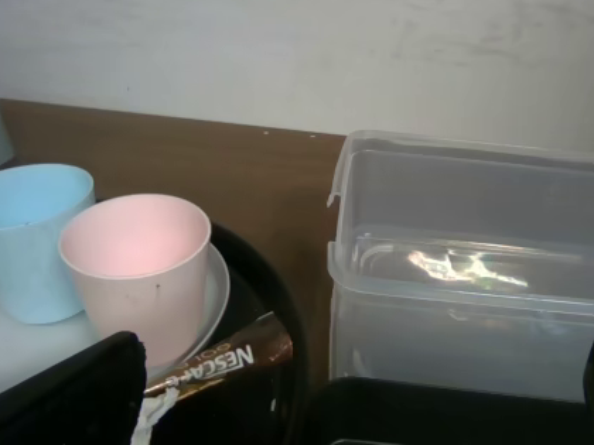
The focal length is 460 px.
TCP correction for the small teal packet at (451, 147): not in this picture
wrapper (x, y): (218, 362)
